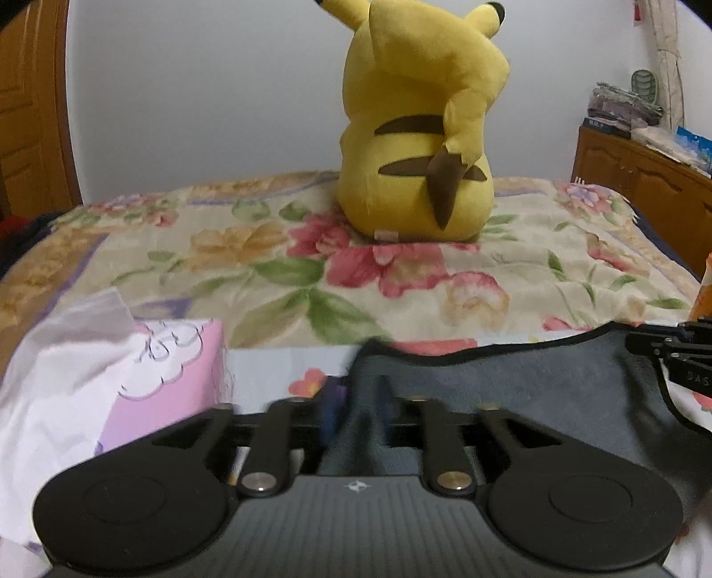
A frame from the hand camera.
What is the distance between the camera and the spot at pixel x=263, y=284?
~349 mm.
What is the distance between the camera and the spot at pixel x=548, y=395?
~200 mm.
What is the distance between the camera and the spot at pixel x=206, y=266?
~379 mm.
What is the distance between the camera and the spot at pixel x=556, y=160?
~1406 mm.
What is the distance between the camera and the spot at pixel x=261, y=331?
~290 mm.
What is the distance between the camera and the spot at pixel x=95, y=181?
~1108 mm.
